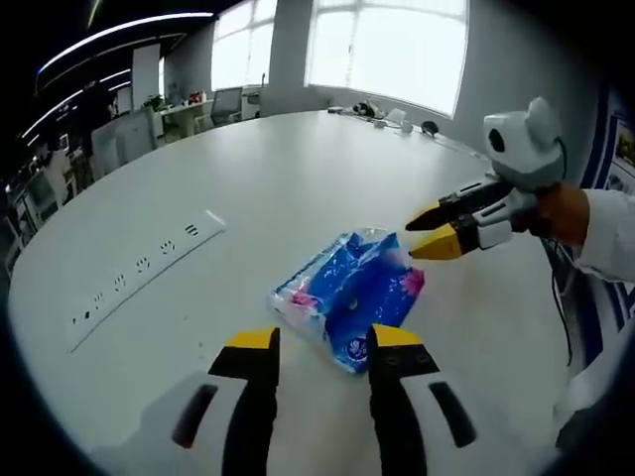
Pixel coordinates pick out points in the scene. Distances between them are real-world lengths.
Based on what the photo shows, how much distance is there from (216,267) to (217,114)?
278.1 cm

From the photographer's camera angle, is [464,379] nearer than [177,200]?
Yes

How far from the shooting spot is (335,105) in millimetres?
2038

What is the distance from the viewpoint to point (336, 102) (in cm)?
201.1

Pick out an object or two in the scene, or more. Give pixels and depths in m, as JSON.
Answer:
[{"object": "white table", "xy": [298, 169], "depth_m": 0.403}]

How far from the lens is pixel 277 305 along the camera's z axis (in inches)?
6.90

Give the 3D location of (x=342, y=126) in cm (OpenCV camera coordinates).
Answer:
(8.0, -46.5, 79.9)

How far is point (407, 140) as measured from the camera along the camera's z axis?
0.779m

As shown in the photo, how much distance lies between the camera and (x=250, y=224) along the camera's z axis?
260 millimetres

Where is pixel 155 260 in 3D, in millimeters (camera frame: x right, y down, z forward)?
(-206, 29, 193)

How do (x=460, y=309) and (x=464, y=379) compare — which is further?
(x=460, y=309)

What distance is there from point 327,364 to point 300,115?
3.600 ft

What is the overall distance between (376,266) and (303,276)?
74mm

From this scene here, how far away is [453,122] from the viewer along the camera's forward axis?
146.7 cm

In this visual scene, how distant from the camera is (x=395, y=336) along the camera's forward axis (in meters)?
0.097

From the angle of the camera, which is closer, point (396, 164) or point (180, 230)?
point (180, 230)

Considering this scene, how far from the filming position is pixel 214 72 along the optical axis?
2.645 meters

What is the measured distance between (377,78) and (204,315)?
235.4 centimetres
